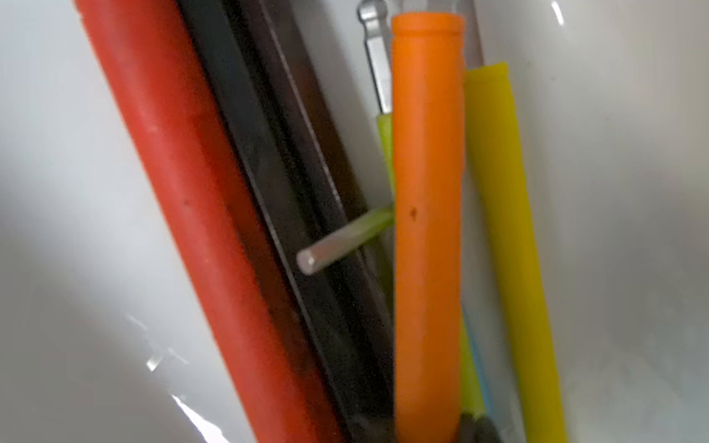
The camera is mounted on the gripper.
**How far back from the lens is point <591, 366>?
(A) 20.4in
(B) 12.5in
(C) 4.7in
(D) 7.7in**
C

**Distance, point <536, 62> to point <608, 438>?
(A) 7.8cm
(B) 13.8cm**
A

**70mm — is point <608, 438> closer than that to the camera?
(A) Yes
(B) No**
B

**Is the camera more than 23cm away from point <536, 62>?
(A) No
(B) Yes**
A

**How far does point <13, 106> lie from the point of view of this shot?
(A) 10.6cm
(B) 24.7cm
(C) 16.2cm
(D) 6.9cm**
A

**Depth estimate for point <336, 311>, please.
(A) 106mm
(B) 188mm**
A

